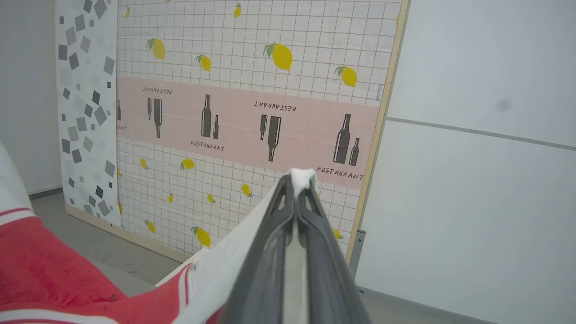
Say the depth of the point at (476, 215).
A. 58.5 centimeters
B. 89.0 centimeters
B.
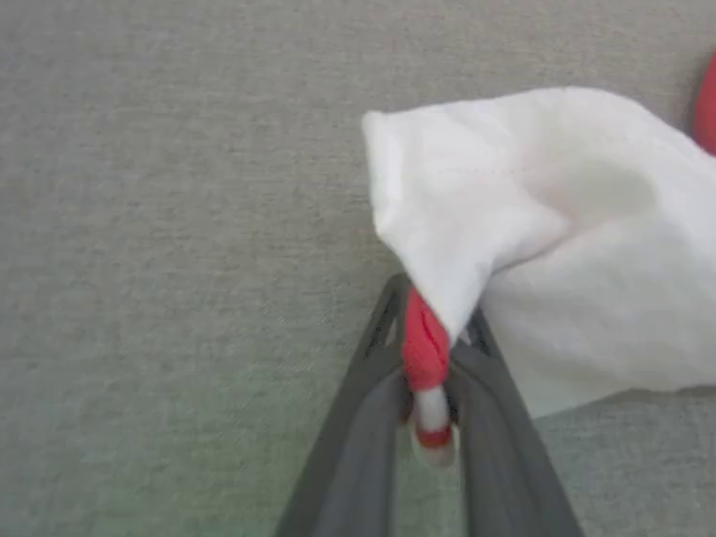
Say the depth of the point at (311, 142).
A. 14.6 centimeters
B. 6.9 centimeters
A.
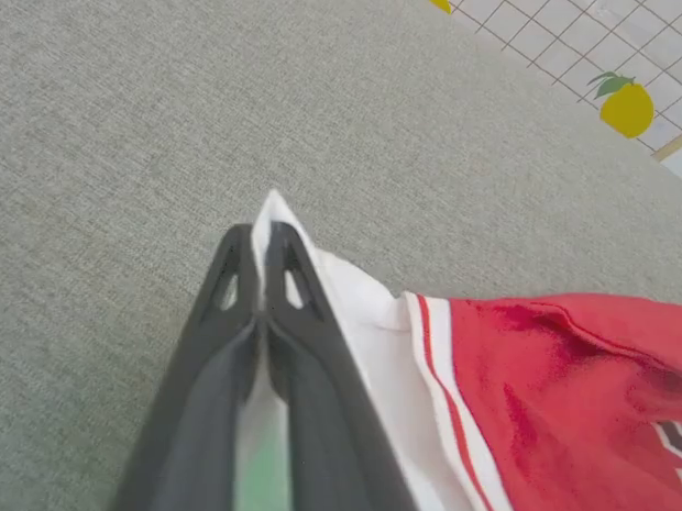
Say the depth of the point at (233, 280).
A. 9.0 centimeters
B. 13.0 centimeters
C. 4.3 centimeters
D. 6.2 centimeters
A.
